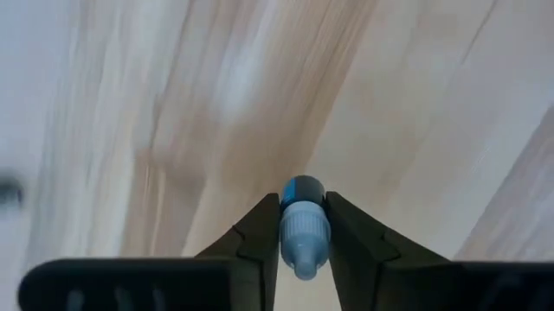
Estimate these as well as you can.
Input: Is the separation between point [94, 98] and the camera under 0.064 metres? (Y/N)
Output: N
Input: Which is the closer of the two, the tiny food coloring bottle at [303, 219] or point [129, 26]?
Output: tiny food coloring bottle at [303, 219]
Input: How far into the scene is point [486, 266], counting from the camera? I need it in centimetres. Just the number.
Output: 3.5
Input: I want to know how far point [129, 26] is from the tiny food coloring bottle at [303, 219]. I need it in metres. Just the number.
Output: 0.118
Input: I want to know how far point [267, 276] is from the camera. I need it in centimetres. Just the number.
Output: 7.0
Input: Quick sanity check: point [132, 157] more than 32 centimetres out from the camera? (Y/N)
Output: N
